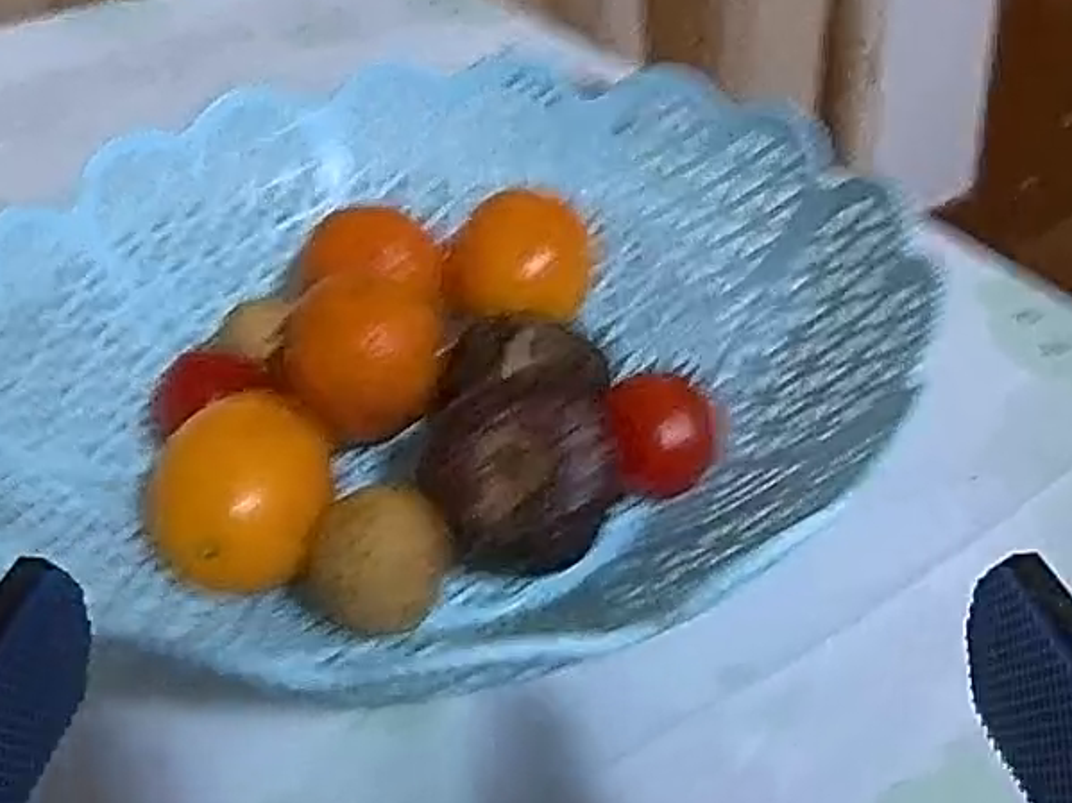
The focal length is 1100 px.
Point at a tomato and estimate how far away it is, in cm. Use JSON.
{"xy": [664, 426], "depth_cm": 22.9}
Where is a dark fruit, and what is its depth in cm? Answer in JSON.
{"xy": [514, 458], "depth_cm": 21.3}
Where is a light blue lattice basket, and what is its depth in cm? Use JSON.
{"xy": [754, 272], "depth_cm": 26.9}
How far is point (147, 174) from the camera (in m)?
0.289
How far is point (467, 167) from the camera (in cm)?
31.8
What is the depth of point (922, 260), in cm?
21.2
